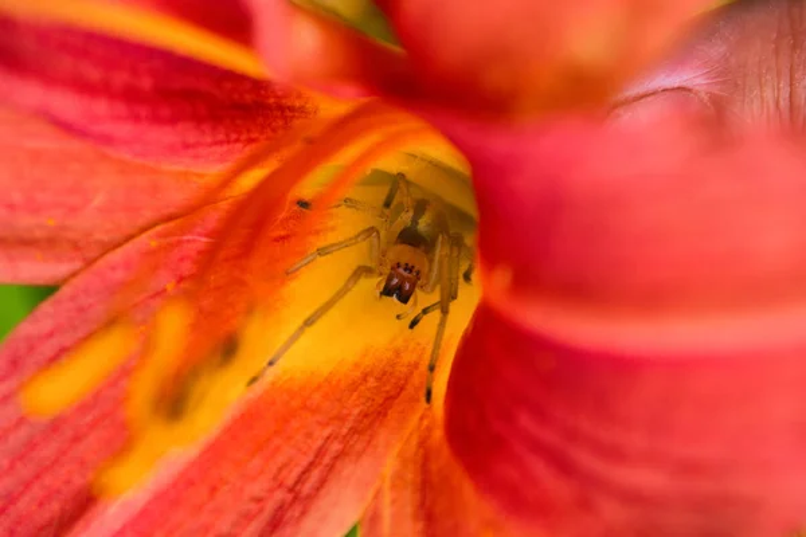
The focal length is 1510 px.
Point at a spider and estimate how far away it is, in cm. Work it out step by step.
Position in the image: (396, 262)
Endpoints: (249, 383), (448, 222)
Size in the image = √((448 - 249)² + (383 - 222)²) = 256 px
Physical size ≈ 1.8 cm
Depth = focal length · physical size / size in the image = 1510 · 1.8 / 256 = 10.6 cm
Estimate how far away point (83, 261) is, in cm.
10.4
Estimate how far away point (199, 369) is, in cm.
9.4
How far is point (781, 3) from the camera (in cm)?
10.4
